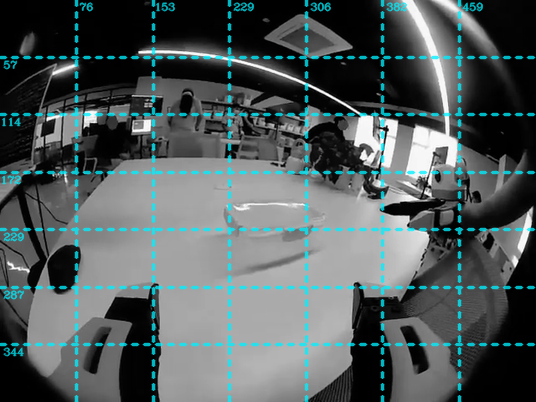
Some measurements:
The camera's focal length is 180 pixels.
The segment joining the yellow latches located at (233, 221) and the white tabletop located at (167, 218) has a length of 7.9in.
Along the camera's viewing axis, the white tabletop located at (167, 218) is 14.5in out.
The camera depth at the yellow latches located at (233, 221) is 10.6in.
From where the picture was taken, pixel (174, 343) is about 5.1in away.
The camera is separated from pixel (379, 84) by 121.1in.
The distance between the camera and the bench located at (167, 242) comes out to 11.4in.
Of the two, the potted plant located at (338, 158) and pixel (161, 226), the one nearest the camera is pixel (161, 226).
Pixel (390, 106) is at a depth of 157.3in.
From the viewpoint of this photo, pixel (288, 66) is 141.5in away.
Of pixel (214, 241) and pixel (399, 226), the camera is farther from pixel (399, 226).
